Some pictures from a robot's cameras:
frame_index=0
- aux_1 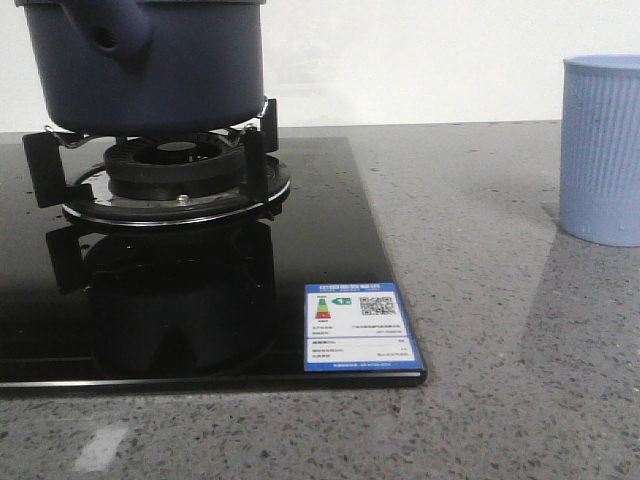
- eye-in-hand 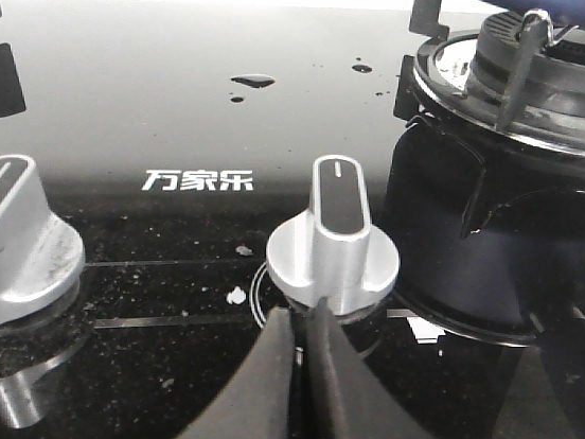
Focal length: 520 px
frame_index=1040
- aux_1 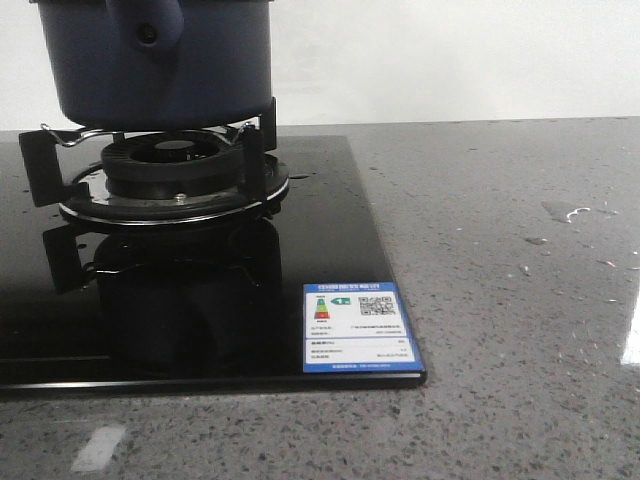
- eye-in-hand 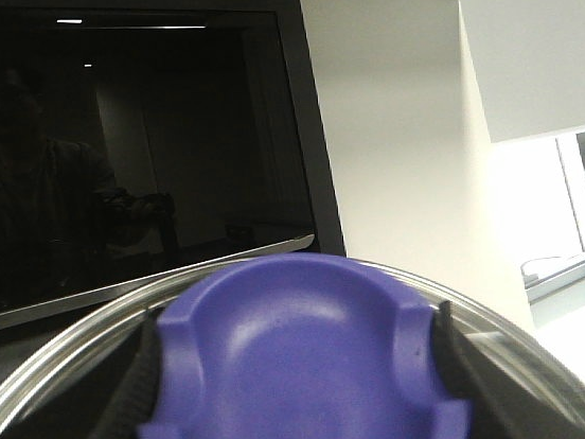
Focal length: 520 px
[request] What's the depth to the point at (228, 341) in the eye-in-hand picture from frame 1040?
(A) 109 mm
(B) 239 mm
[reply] A
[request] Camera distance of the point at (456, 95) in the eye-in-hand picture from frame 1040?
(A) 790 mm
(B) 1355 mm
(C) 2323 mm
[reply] A
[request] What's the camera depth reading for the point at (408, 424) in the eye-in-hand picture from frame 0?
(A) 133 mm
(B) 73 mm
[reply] B
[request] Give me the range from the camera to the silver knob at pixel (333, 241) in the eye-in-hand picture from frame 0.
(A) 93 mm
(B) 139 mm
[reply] B
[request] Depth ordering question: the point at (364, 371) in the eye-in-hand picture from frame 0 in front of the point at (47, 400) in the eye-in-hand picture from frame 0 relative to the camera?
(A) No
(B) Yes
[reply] B
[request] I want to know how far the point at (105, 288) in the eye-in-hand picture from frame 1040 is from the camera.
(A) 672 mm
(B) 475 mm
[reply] B
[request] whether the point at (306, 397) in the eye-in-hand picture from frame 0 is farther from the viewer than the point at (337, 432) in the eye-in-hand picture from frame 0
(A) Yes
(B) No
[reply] A
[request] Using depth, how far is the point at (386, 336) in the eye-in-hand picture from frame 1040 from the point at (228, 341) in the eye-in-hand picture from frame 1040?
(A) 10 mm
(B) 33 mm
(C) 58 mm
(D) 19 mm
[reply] B
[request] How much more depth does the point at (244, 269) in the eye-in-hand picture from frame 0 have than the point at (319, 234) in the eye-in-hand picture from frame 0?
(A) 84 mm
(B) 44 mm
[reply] B
